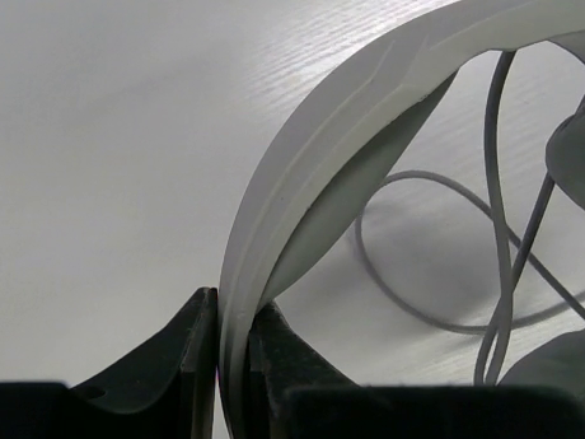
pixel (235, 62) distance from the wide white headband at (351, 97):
22.4 centimetres
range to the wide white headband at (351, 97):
10.5 centimetres
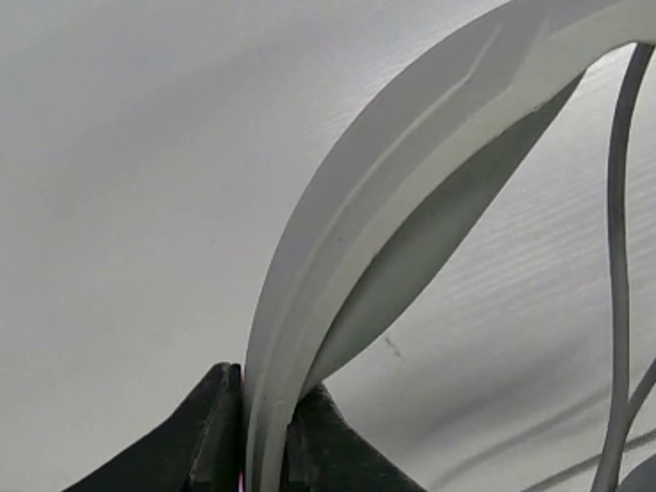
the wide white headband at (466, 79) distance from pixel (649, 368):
28.5 centimetres
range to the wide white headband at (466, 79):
10.4 centimetres
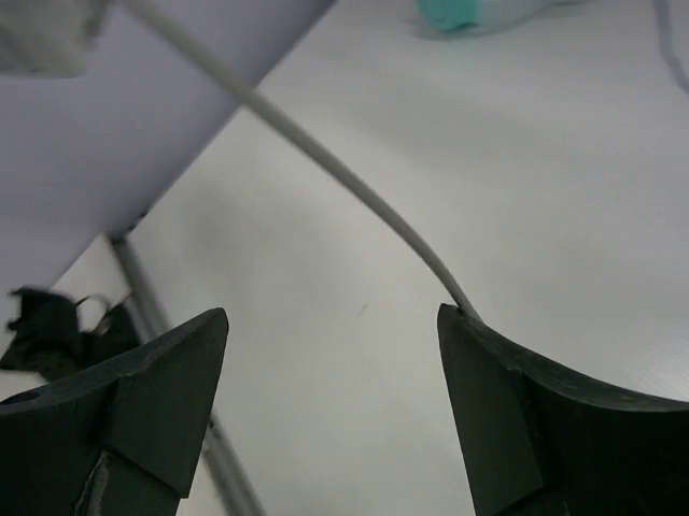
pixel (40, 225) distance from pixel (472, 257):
66.6 centimetres
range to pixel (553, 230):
34.6 centimetres
